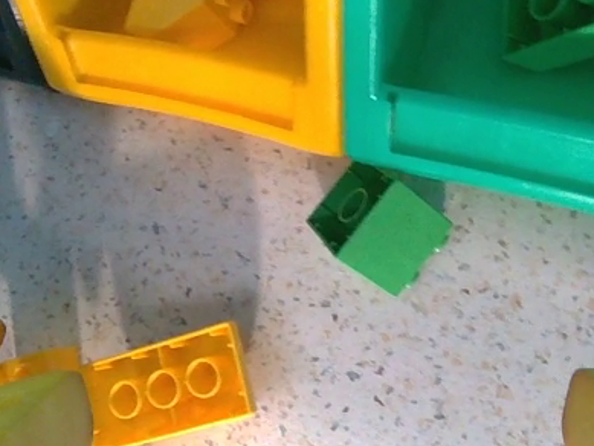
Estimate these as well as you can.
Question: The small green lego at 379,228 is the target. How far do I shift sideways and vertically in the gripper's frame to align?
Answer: right 1.8 cm, down 2.4 cm

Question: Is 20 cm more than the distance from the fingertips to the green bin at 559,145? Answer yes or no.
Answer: yes

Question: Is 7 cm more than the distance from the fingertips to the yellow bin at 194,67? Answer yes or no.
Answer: no

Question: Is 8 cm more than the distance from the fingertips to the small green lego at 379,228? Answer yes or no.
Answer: no

